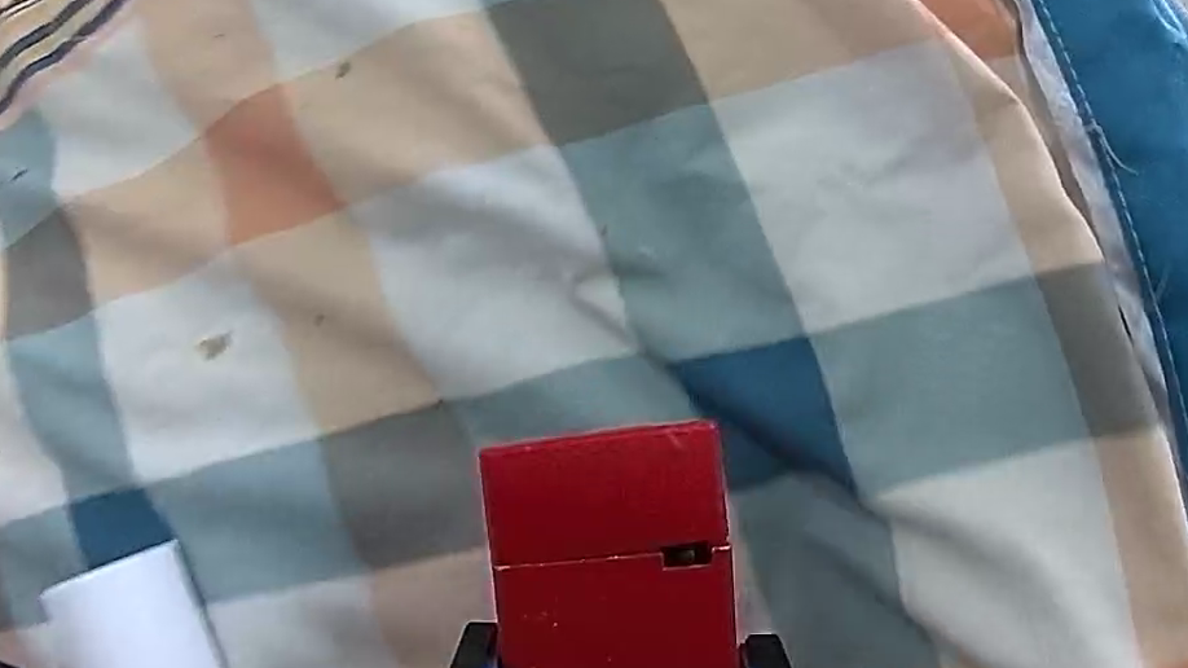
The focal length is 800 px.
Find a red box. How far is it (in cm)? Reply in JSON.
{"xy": [615, 642], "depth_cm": 10.6}
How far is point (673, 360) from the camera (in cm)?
13.1
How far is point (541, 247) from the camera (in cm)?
13.1
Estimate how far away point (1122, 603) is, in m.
0.119
